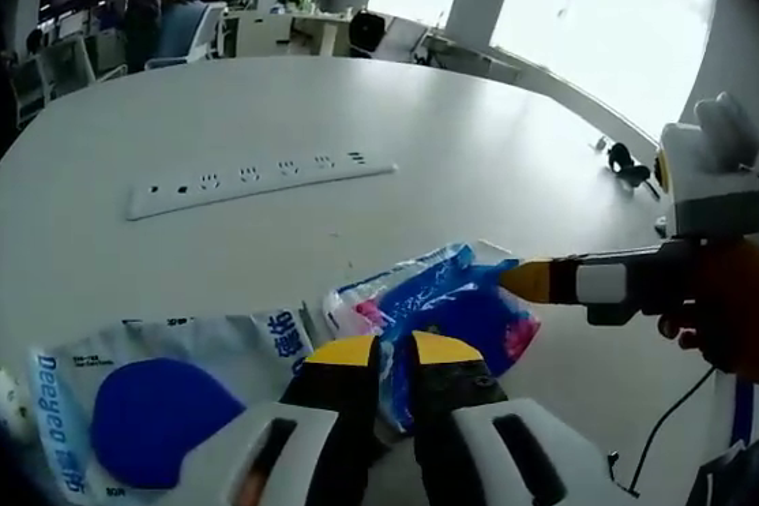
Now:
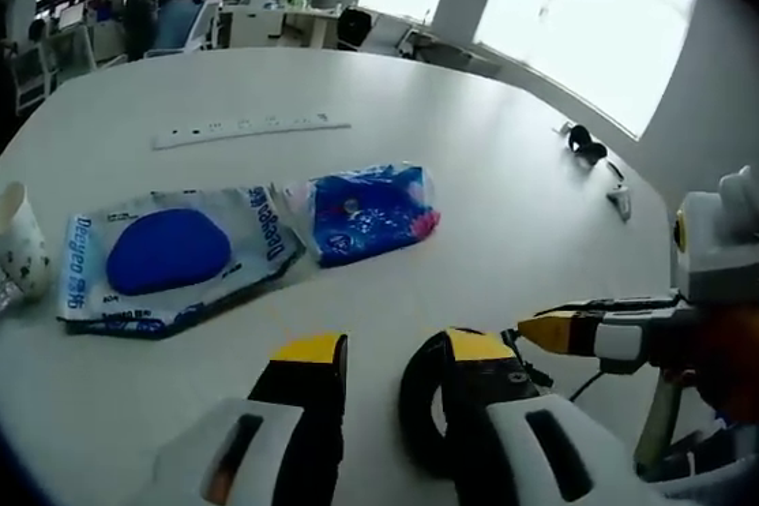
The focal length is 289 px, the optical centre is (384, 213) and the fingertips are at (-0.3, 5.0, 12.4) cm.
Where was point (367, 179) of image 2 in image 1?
[449, 290]
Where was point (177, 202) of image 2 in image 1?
[162, 341]
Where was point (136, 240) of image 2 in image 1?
[119, 403]
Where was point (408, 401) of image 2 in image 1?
out of view
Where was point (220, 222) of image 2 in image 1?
[227, 379]
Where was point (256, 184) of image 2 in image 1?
[281, 308]
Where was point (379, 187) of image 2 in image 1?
[466, 300]
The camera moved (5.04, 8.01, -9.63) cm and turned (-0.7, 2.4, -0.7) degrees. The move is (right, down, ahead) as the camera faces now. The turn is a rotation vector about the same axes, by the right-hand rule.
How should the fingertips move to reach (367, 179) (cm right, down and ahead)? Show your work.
Match in image 1: (449, 290)
Lens distortion: small
Without the rotation = (449, 290) rotated by (0.7, -2.4, 0.7) degrees = (435, 286)
Parallax in y = 286 - 179 = 107 px
Pixels from centre = 286 - 213 = 73 px
Depth = (focal length * move down - pixels from centre * move ahead) / parallax = (289 * 8.01 - 73 * (-9.63)) / 107 = (2314.89 - (-702.99)) / 107 = 3017.88 / 107 = 28.2 cm
Right of the camera = (x - centre x) * depth / focal length = (367 - 384) * 28.2 / 289 = -1.7 cm
Down from the camera = (y - centre y) * depth / focal length = (179 - 213) * 28.2 / 289 = -3.3 cm
From the fingertips = (right, down, depth) - fingertips = (-1.7, -3.3, 28.2) - (-0.3, 5.0, 12.4) = (-1.4, -8.3, 15.8) cm
Is that point where the fingertips would close? no
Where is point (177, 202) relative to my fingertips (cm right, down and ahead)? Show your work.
Match in image 1: (162, 341)
Lens distortion: too large to triangulate
Depth by eye ≈ 21.0 cm
Right of the camera ≈ -18.5 cm
Down from the camera ≈ -1.0 cm
From the fingertips = (right, down, depth) - fingertips = (-18.5, -1.0, 21.0) - (-0.3, 5.0, 12.4) = (-18.2, -6.0, 8.6) cm
Is that point where the fingertips would close? no
